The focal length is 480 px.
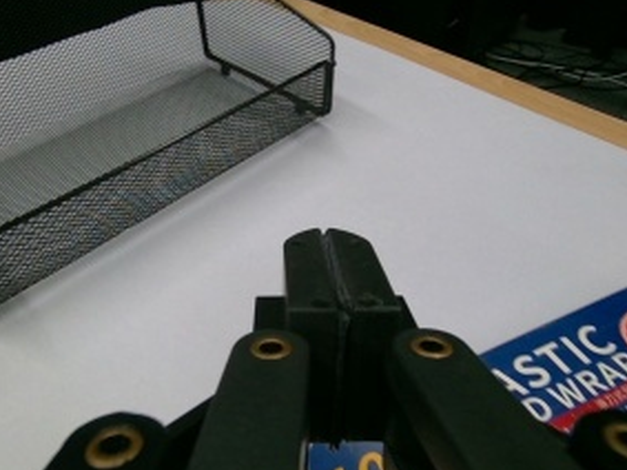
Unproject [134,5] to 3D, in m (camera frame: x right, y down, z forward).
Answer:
(-0.227, -0.290, 0.591)

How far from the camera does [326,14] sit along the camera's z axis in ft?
2.006

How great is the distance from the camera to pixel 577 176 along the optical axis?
372 millimetres

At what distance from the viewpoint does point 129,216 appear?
0.315m

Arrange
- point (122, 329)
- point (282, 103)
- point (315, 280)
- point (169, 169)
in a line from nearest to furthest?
point (315, 280) → point (122, 329) → point (169, 169) → point (282, 103)

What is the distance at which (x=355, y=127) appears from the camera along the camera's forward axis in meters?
0.414

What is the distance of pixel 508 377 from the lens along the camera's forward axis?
19.9 centimetres

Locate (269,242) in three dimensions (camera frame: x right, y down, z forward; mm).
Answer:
(-30, 5, 323)

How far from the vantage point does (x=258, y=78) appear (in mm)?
443

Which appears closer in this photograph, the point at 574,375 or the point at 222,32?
the point at 574,375

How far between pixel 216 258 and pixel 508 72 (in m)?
1.884

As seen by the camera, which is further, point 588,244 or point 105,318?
point 588,244

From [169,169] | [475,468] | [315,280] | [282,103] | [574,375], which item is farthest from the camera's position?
[282,103]

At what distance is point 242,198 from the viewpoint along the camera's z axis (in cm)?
35.2

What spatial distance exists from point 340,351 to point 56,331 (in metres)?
0.250

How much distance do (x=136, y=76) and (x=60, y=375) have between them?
33.1 centimetres

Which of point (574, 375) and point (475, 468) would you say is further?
point (574, 375)

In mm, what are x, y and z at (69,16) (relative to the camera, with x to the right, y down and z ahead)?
(-285, -255, 542)

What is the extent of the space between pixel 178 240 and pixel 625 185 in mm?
326

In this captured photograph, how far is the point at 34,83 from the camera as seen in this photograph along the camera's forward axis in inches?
18.55

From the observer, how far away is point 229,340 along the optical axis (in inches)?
10.66

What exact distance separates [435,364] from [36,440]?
23.9 cm

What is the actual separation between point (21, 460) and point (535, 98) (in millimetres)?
503
